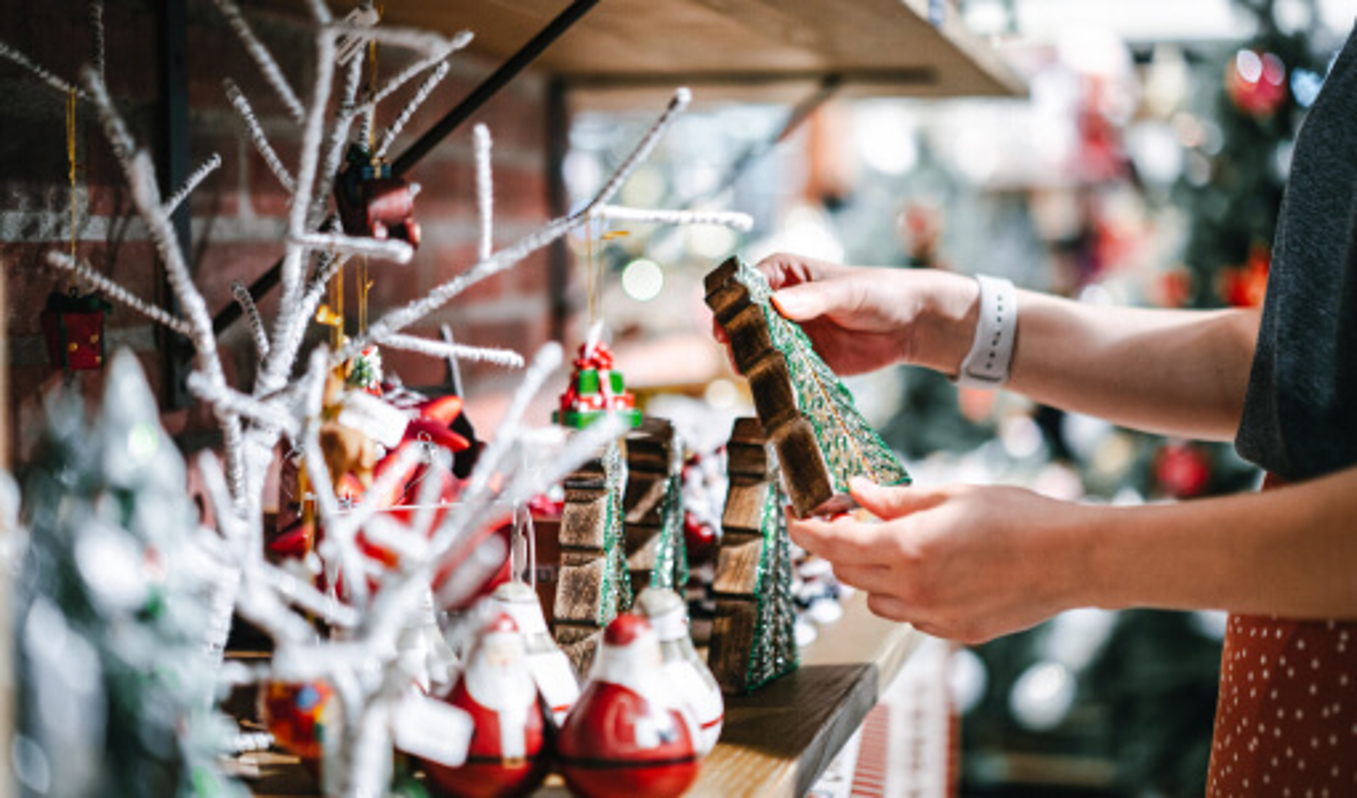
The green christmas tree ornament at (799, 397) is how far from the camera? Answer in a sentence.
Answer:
Relative to the camera, the green christmas tree ornament at (799, 397) sits at a depth of 93.1 centimeters.
